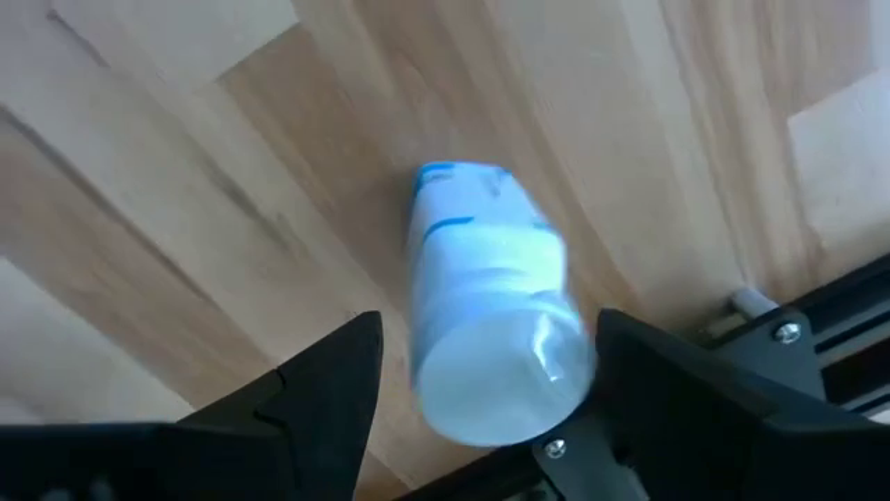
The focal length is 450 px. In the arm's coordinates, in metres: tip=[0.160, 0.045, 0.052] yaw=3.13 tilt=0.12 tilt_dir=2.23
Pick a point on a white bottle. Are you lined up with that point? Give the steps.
White bottle: at (502, 347)
Where the gripper would land: (498, 328)
Offset right in the picture: about -0.001 m
Offset up in the picture: about 0.005 m (as if seen from straight overhead; perspective puts the point's pixel below the landing spot)
Picture right, in the arm's axes = (cos(yaw), sin(yaw)) = (cos(3.13), sin(3.13)) = (-1.000, 0.012)
Picture up, in the arm's axes = (-sin(yaw), cos(yaw)) = (-0.012, -1.000)
Move = offset right * picture right + offset up * picture up = -0.001 * (-1.000, 0.012) + 0.005 * (-0.012, -1.000) = (0.001, -0.005) m
Target = tip + move = (0.160, 0.045) + (0.001, -0.005) = (0.161, 0.040) m
Distance to move = sqrt(0.001^2 + (-0.005)^2) = 0.005 m
Lined up (within 0.02 m)? 0.005 < 0.02, so yes
